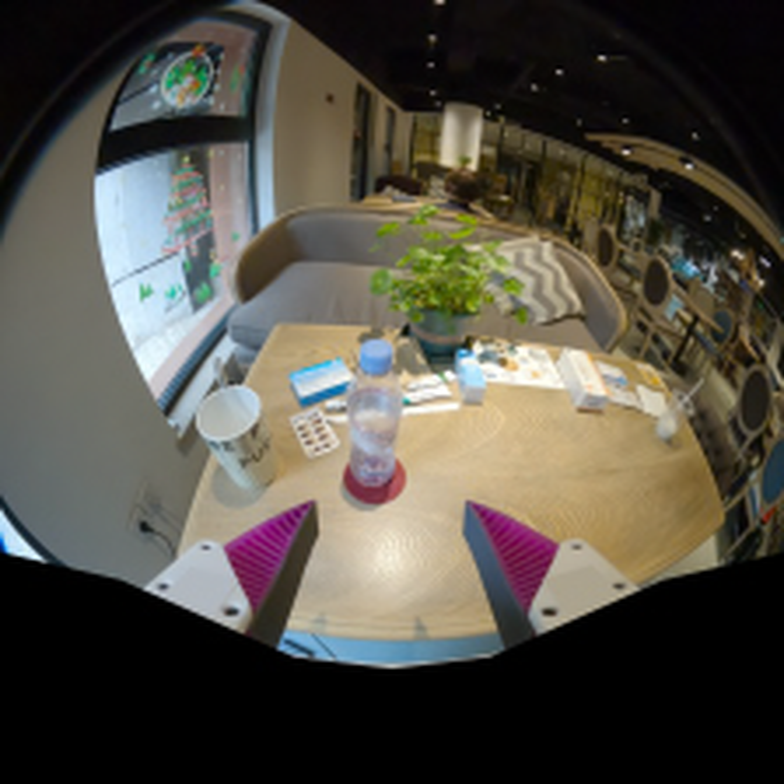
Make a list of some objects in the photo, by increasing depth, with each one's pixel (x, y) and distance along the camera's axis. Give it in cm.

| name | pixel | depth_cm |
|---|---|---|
| clear plastic bottle | [372, 397] | 30.3 |
| white paper cup | [232, 425] | 38.1 |
| red round coaster | [372, 495] | 40.9 |
| pill blister pack | [316, 435] | 47.7 |
| green potted plant | [442, 281] | 52.1 |
| blue medicine box | [330, 379] | 53.9 |
| white medicine box | [579, 372] | 57.5 |
| striped pillow | [547, 295] | 125.3 |
| gray sofa | [316, 264] | 143.5 |
| black chair | [607, 246] | 221.9 |

